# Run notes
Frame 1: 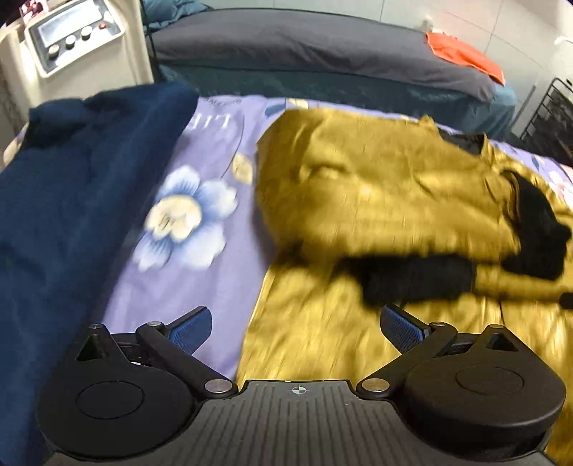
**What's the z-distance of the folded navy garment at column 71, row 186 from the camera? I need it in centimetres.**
19.1 centimetres

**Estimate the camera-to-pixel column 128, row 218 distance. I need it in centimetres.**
21.0 centimetres

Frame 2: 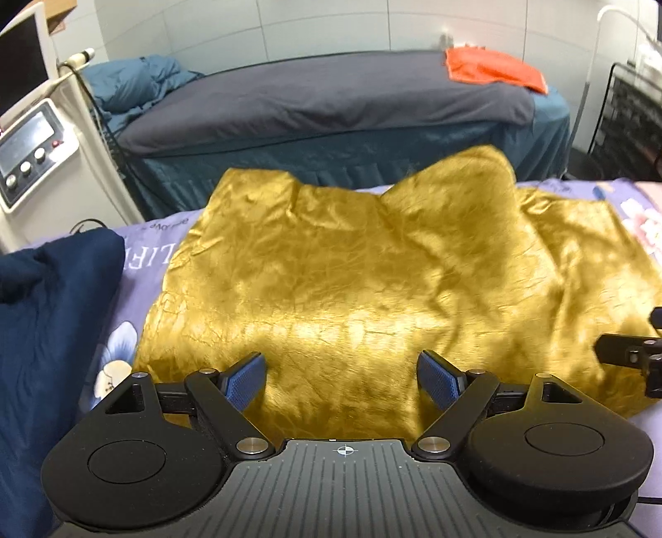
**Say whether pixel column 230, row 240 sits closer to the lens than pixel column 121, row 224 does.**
yep

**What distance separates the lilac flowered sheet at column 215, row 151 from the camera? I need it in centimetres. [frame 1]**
32.1 centimetres

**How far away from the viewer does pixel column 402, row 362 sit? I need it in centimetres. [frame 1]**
7.2 centimetres

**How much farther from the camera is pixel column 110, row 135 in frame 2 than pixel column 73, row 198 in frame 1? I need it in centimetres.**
59.1 centimetres

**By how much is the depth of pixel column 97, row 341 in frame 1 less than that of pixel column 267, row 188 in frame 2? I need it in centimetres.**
17.7 centimetres

